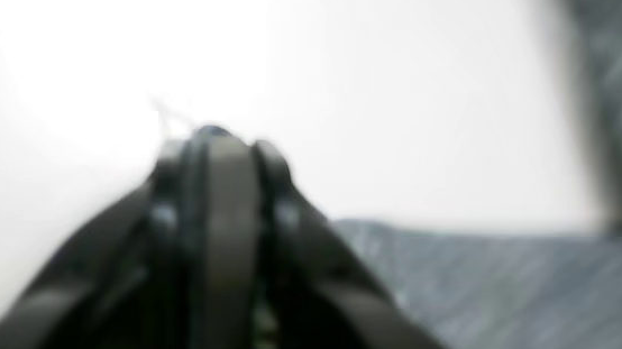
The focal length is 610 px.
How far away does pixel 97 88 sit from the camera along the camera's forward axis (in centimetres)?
14.2

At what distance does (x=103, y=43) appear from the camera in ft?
0.471

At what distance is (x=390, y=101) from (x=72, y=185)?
8.8 centimetres

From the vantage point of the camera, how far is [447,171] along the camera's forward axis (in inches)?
7.07

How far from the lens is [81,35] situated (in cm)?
14.1

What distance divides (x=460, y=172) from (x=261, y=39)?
2.66 inches

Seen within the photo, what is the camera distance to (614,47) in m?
0.201

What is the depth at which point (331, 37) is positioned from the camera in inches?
6.60

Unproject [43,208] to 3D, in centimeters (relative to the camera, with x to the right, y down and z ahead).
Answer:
(-6.3, 0.8, 13.5)

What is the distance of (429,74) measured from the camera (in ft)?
0.587

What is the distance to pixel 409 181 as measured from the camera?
17.5 cm

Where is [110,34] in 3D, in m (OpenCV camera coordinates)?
(-0.049, -0.034, 0.144)

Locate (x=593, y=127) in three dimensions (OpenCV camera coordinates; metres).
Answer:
(0.082, -0.013, 0.198)

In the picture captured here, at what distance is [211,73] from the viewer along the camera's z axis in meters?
0.154
